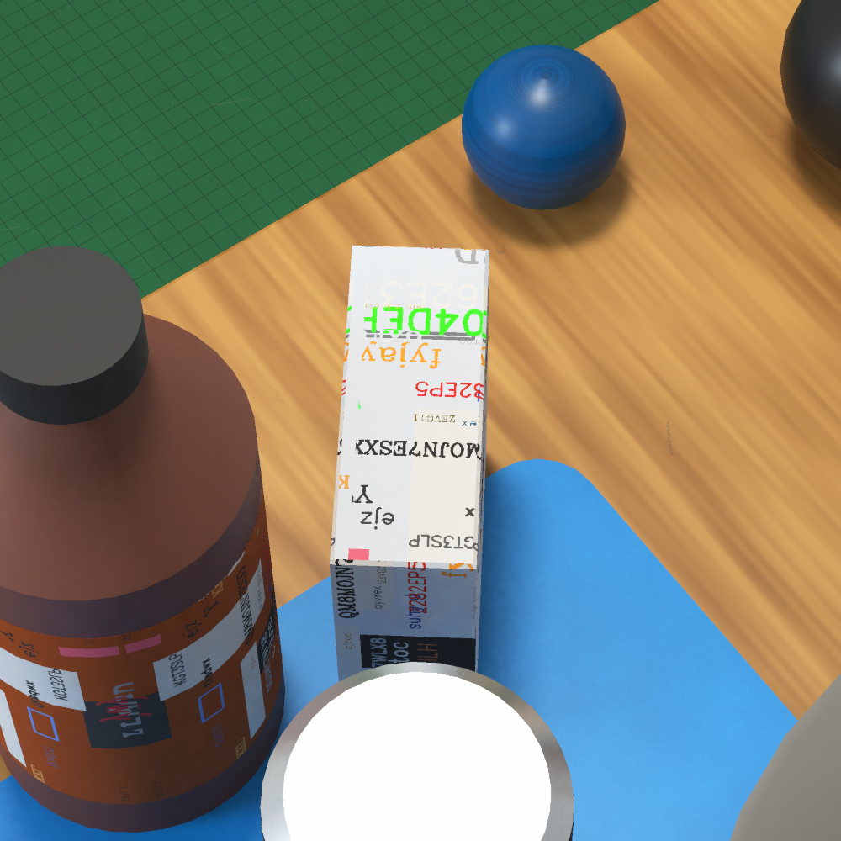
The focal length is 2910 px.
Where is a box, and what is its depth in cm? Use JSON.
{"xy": [411, 459], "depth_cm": 58.2}
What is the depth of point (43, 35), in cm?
182.2
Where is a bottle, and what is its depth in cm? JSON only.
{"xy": [127, 556], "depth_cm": 53.7}
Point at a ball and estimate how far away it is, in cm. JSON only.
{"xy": [543, 127], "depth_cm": 68.5}
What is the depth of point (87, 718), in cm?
58.2
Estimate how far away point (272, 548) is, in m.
0.667
